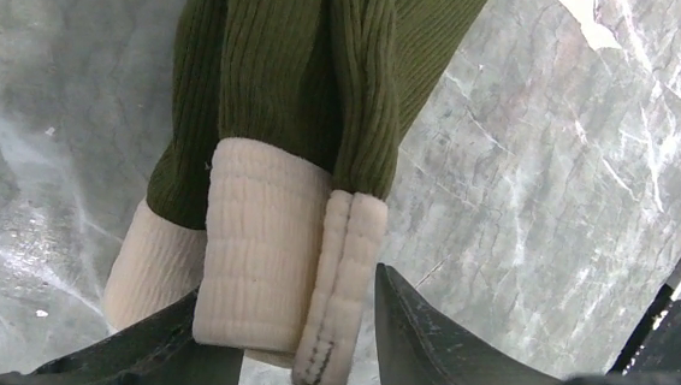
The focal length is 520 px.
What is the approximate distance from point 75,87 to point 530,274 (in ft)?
0.57

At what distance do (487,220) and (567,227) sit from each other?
0.134 feet

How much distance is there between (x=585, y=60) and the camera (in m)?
0.19

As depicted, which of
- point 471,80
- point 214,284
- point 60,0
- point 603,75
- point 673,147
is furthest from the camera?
point 673,147

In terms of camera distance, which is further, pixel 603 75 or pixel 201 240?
pixel 603 75

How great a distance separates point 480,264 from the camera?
0.653 ft

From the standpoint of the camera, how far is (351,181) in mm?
107

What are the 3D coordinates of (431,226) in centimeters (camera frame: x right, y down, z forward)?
(3.2, 1.2, 18.5)

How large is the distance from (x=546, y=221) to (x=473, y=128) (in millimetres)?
56

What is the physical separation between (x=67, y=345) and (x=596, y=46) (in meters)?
0.20

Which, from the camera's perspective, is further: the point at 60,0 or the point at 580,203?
the point at 580,203

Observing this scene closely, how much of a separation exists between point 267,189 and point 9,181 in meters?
0.08

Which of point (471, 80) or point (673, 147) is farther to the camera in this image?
point (673, 147)

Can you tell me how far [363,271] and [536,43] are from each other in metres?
0.12

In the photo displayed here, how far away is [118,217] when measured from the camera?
0.14 metres

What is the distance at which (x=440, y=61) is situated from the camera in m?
0.14

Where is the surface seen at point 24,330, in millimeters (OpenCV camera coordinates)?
(-90, 39, 143)

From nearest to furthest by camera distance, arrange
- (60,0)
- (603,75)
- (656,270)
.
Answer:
(60,0) < (603,75) < (656,270)

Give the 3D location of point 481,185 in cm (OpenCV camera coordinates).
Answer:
(5.1, -0.2, 18.8)

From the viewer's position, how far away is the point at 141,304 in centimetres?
13.5

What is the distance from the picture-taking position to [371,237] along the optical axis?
0.11 meters

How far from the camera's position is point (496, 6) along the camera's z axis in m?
0.17

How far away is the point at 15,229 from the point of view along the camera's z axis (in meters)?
0.14
